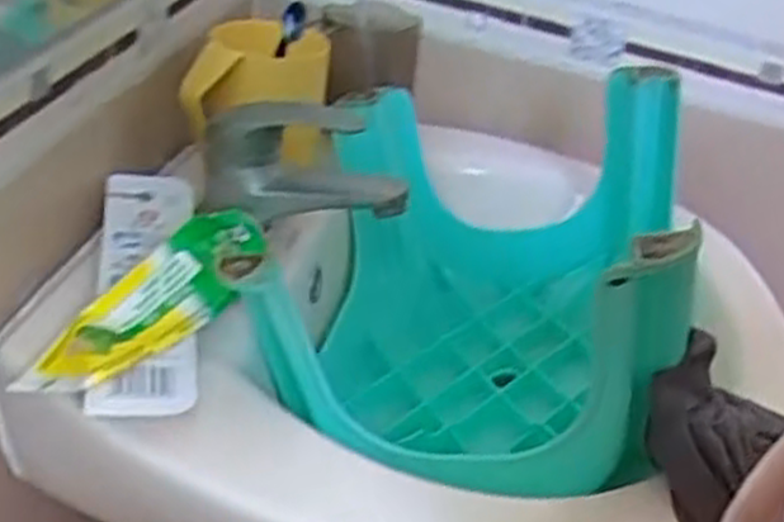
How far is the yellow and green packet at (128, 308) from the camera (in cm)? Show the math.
Edge pixels: (29, 391), (241, 211)
True size: about 15.9 cm
Apparent size = sqrt((241 - 29)^2 + (391 - 211)^2) = 278 px
Focal length: about 970 px
Distance = focal length * true size / apparent size = 970 * 15.9 / 278 = 55.5 cm
